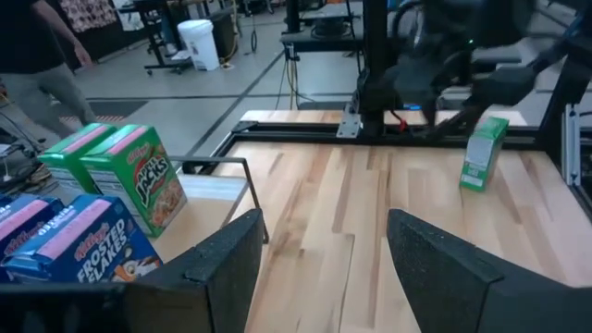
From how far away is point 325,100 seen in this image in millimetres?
2907

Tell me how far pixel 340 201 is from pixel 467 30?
35.6cm

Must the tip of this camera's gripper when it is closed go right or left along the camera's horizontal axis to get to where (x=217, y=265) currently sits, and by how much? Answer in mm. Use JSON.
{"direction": "left", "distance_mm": 28}

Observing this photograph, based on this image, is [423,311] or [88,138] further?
[88,138]

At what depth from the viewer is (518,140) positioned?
2.117 ft

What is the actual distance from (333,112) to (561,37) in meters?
0.50

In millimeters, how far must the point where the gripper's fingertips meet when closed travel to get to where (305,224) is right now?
451

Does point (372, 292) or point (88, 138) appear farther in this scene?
point (372, 292)

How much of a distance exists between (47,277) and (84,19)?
633.9 centimetres

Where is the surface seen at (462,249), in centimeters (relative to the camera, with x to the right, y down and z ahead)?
(4.1, 2.0, 7.4)

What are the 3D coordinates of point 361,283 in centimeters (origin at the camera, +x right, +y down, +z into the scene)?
(9.3, 16.9, 44.3)

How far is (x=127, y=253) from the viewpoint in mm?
253

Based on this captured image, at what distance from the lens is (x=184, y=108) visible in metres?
3.21

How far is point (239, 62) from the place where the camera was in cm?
425.8

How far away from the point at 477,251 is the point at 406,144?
2.195 ft

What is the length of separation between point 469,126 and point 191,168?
0.58 metres

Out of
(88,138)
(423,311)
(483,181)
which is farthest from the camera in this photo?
(483,181)

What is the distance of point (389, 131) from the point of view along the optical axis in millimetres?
737

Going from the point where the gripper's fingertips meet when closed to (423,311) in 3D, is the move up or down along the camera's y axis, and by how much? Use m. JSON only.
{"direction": "down", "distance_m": 0.020}

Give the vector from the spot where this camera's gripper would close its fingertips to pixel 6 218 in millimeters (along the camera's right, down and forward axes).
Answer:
(-240, 20, 124)

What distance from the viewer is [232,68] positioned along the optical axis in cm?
406.4

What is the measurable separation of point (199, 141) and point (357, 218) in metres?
2.31

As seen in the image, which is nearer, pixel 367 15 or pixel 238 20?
pixel 367 15

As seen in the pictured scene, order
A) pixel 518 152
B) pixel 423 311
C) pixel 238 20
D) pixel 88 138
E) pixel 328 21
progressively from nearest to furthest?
pixel 423 311 < pixel 88 138 < pixel 518 152 < pixel 328 21 < pixel 238 20

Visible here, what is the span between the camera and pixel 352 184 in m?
0.62

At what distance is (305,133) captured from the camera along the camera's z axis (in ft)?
2.59

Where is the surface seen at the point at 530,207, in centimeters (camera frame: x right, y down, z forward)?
(40.1, 6.6, 51.3)
